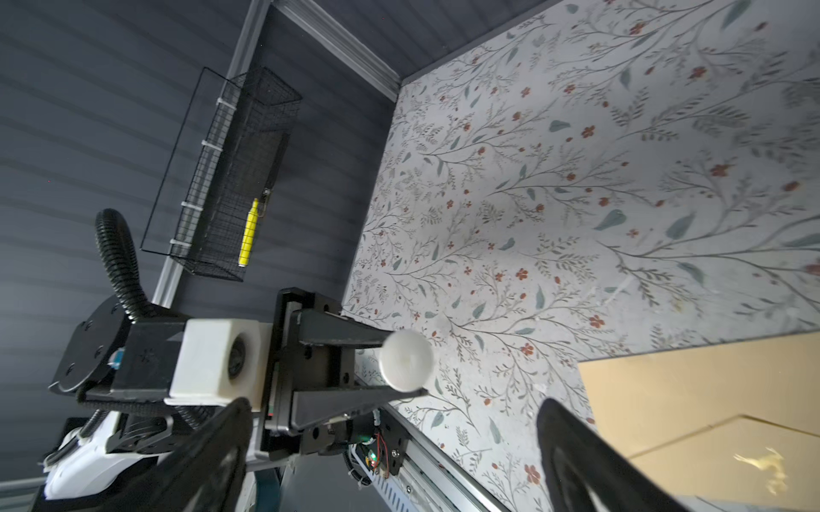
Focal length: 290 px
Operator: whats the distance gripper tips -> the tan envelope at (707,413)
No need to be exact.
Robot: 0.33 meters
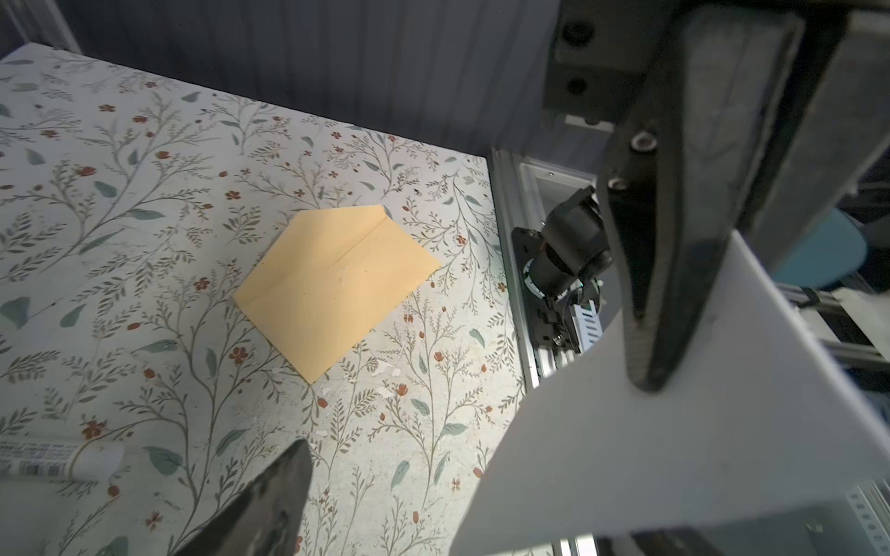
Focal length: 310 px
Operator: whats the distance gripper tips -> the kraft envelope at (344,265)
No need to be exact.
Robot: 0.33 meters
